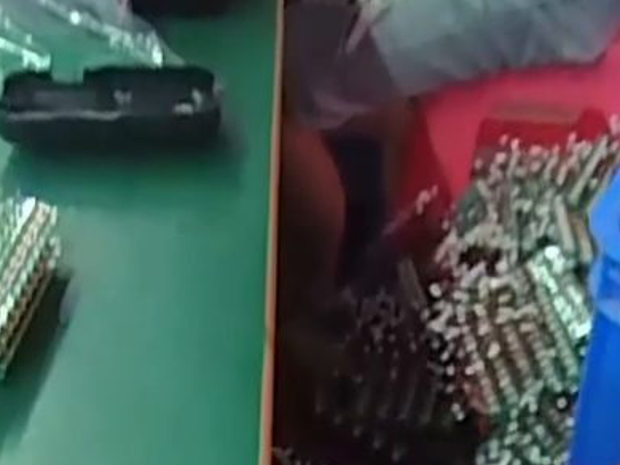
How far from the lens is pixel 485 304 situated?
2.632 ft

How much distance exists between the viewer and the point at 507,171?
39.56 inches

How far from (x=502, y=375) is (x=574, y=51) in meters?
0.586

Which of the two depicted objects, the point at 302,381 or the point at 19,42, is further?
the point at 302,381

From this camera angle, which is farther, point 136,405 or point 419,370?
point 419,370

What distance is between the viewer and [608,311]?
56.1 centimetres

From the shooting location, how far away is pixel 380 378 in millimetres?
853

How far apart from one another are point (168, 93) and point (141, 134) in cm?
4.7

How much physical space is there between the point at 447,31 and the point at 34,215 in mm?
836

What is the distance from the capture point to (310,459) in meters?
0.840

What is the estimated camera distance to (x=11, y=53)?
1.847ft

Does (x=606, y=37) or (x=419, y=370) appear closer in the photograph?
(x=419, y=370)

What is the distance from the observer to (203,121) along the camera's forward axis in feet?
1.678

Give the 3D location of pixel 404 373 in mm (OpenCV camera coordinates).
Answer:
(76, 114, 847)

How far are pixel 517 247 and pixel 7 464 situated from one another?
22.64 inches

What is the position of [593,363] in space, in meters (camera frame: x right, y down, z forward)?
(0.160, 0.074, 0.588)

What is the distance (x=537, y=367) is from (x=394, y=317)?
5.38 inches

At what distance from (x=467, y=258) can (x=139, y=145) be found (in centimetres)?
49.8

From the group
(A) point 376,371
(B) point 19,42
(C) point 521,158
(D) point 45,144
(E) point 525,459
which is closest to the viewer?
(D) point 45,144

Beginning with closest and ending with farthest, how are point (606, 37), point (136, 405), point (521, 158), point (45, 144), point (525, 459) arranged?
point (136, 405) < point (45, 144) < point (525, 459) < point (521, 158) < point (606, 37)

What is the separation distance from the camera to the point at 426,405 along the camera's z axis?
0.837 meters

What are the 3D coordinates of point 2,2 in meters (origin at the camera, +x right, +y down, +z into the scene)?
(-0.179, -0.134, 0.601)

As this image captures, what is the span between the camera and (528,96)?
1.360 m
